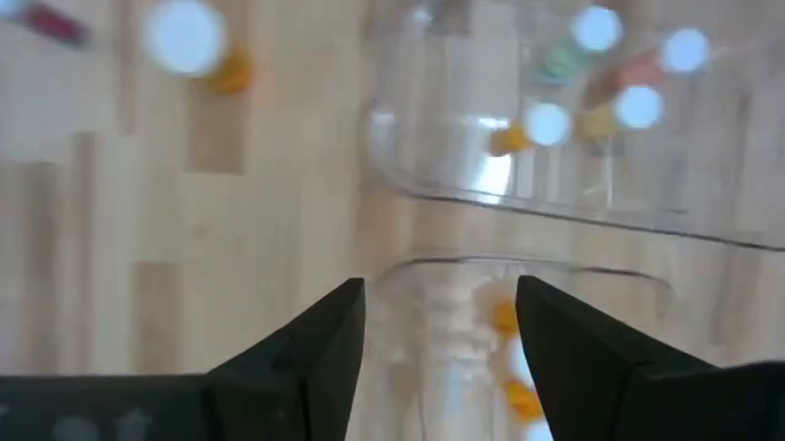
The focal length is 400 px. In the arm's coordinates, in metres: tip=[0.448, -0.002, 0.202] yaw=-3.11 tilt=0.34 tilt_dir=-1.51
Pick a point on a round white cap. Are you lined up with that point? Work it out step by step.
Round white cap: pixel (639, 102)
Going straight down, the gripper lands at: (411, 240)
Gap right in the image ≈ 0.141 m
Gap up in the image ≈ 0.092 m
Image right, in the arm's axes = (cos(yaw), sin(yaw)) = (cos(-3.11), sin(-3.11)) = (-1.000, -0.032)
Image up, in the arm's axes = (-sin(yaw), cos(yaw)) = (0.032, -1.000)
Move = gap right * image right + gap up * image up = 0.141 * (-1.000, -0.032) + 0.092 * (0.032, -1.000) = (-0.138, -0.097) m
New position = tip + move = (0.448, -0.002) + (-0.138, -0.097) = (0.310, -0.099) m
Length of the move = sqrt((-0.138)^2 + (-0.097)^2) = 0.169 m
Lined up (within 0.02 m)? 0.169 >= 0.02, so no
